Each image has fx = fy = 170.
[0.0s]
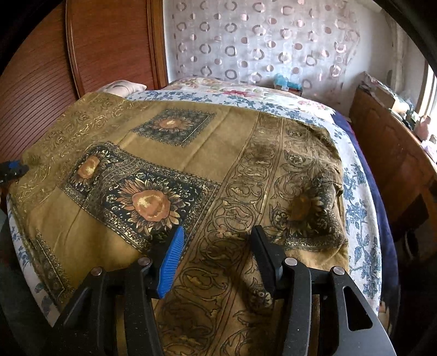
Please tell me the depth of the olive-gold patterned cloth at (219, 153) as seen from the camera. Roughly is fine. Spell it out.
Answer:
Fifteen centimetres.
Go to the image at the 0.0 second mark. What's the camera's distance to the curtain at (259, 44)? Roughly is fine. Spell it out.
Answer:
One hundred twenty-eight centimetres.
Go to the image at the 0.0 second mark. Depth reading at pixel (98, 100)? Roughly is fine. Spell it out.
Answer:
Twenty-five centimetres.
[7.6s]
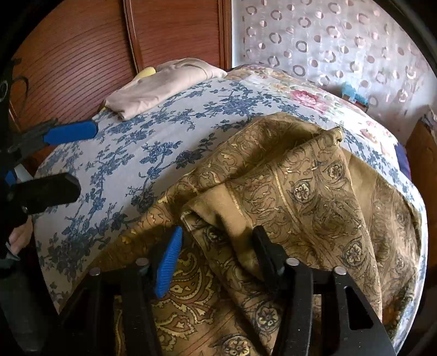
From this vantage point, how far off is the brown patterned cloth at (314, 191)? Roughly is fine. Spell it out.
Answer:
Eleven centimetres.
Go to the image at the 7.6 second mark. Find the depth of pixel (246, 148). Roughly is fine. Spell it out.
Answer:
Fourteen centimetres.
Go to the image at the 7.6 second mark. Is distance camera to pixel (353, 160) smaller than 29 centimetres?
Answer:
Yes.
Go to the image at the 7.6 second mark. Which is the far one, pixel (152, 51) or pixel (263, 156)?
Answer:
Pixel (152, 51).
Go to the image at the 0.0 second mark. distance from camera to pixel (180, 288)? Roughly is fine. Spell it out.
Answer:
Eight centimetres.
